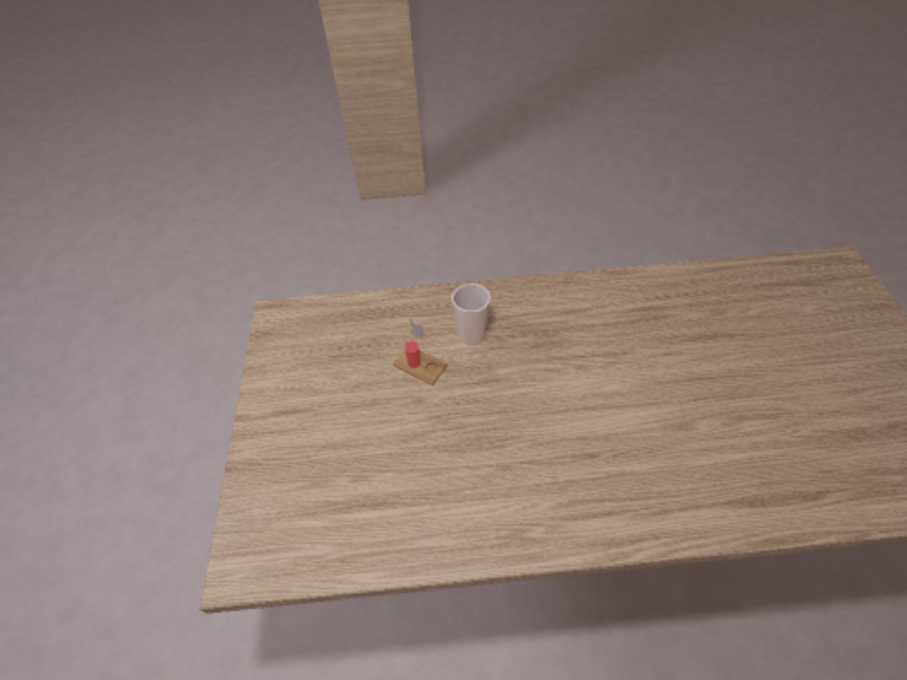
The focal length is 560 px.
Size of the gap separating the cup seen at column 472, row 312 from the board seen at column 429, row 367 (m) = 0.057
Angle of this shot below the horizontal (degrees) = 51
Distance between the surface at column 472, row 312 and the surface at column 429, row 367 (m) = 0.137
